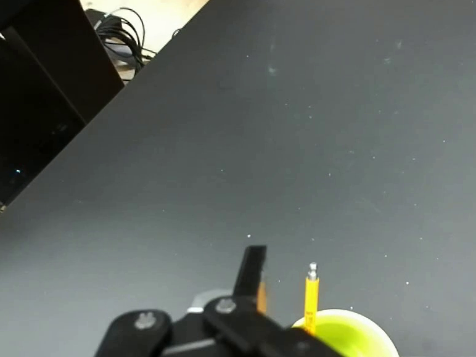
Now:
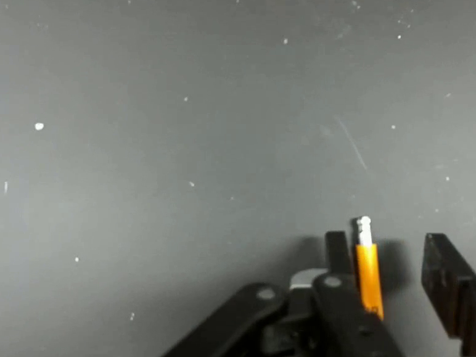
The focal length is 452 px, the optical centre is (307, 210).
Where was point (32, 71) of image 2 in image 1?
[240, 216]
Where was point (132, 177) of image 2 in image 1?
[289, 243]
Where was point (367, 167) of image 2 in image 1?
[380, 210]
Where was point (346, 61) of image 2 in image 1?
[356, 173]
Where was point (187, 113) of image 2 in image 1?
[301, 213]
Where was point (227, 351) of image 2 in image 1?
on the gripper
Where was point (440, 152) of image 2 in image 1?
[408, 195]
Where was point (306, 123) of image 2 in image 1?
[349, 201]
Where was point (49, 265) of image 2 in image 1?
[269, 286]
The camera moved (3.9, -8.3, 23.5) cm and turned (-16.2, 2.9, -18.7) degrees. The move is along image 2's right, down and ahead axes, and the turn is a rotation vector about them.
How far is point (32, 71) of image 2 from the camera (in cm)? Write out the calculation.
In image 1: (240, 216)
Lens distortion: small
Without the rotation = (240, 216) rotated by (16.2, -2.9, 18.7) degrees = (236, 60)
Disparity in x = 236 − 32 = 204 px
Pixels from centre = 236 − 307 = -71 px
Depth = (focal length × move right − pixels from centre × move ahead) ÷ disparity = (452 × 3.9 − (-71) × 23.5) ÷ 204 = (1762.8 − (-1668.5)) ÷ 204 = 3431.3 ÷ 204 = 16.8 cm
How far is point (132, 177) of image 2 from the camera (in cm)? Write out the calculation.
In image 1: (289, 243)
Lens distortion: small
Without the rotation = (289, 243) rotated by (16.2, -2.9, 18.7) degrees = (277, 104)
Disparity in x = 277 − 132 = 145 px
Pixels from centre = 277 − 307 = -30 px
Depth = (focal length × move right − pixels from centre × move ahead) ÷ disparity = (452 × 3.9 − (-30) × 23.5) ÷ 145 = (1762.8 − (-705)) ÷ 145 = 2467.8 ÷ 145 = 17.0 cm
